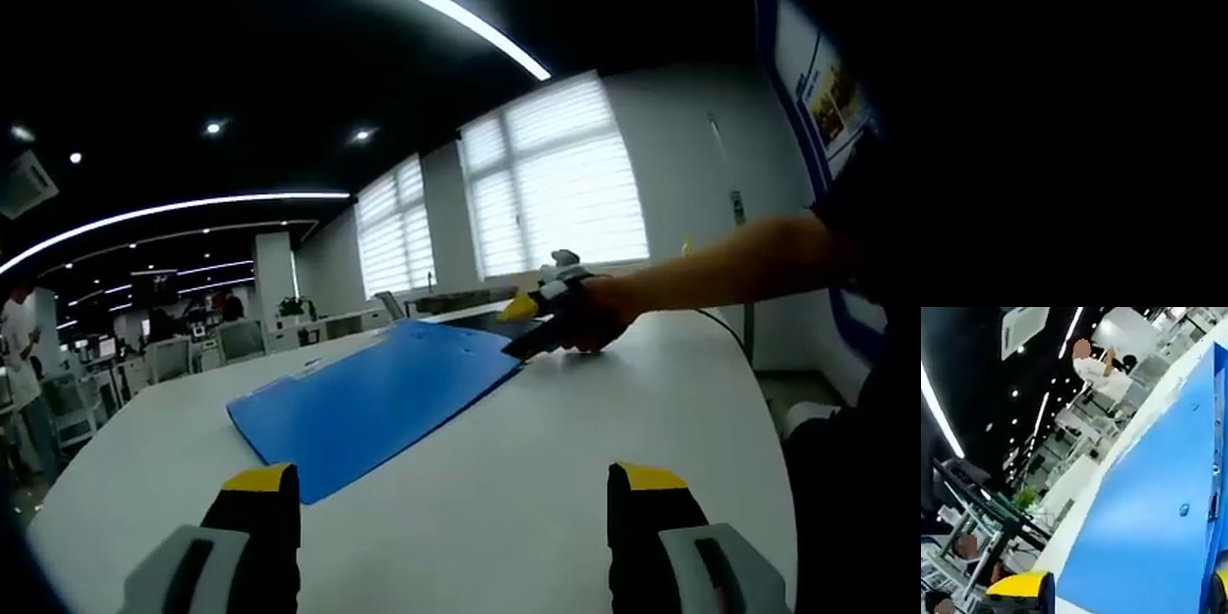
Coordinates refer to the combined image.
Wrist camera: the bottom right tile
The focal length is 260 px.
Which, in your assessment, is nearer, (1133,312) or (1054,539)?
(1054,539)

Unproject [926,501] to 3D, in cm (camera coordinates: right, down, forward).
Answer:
(-70.4, 18.4, 105.5)

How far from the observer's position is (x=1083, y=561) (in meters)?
0.309

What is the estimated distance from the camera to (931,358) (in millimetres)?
2488

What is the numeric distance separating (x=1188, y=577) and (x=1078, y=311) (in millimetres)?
4928

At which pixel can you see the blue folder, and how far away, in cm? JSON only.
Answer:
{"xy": [1165, 518], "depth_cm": 16.5}

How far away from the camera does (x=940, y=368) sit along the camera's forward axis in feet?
9.048

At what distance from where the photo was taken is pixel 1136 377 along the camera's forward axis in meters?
2.635

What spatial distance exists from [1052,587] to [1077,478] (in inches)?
82.44

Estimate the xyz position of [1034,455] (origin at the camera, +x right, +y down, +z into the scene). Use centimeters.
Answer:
(-84.0, -11.4, 542.0)

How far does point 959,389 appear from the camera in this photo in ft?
11.062

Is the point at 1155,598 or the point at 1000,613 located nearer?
the point at 1000,613

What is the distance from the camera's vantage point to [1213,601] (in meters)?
0.087

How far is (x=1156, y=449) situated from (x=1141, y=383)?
256.5 centimetres

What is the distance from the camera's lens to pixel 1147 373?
8.438 feet

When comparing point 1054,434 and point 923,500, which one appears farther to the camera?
point 1054,434

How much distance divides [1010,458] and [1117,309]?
3896 millimetres

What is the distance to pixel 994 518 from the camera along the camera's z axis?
36.12 inches
